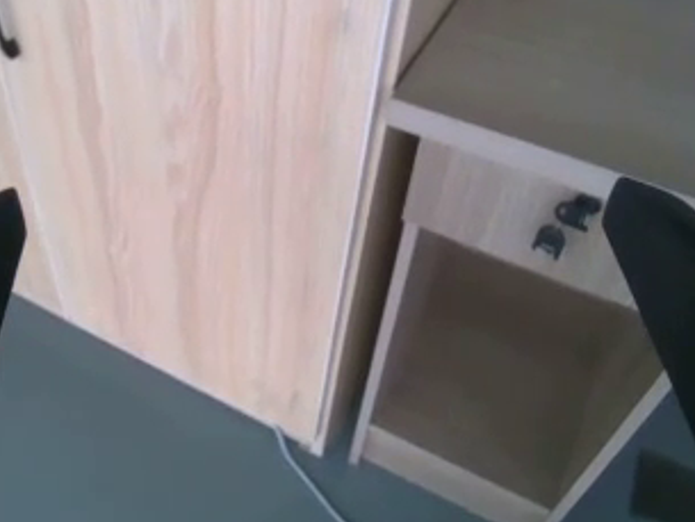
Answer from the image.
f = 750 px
Is it pixel (507, 411) or pixel (222, 121) that's closer to the camera? Tell me briefly.
The closer one is pixel (222, 121).

Is the wooden cabinet door at (174, 115) or is pixel (445, 299) the farther one from the camera? Tell me briefly.
That would be pixel (445, 299).

Report the point-to-point distance between the wooden cabinet door at (174, 115) and pixel (507, 411). Tell me briefly.
Roughly 24.8 in.

Tell me the distance from the camera to pixel (290, 329). Tell me briefly.
Around 36.3 in.

Tell me how far into the scene pixel (320, 370) sits, measured from the camera. Tell me briefly.
Pixel (320, 370) sits about 37.7 in away.

Give me the depth of pixel (249, 388). Tell me briefly.
I'd say 41.9 in.

Distance of pixel (511, 338) from camera < 20 in? (yes/no)
No

I'm wondering how far pixel (222, 121) is from pixel (249, 388). Tell me briefly.
My estimate is 17.9 in.

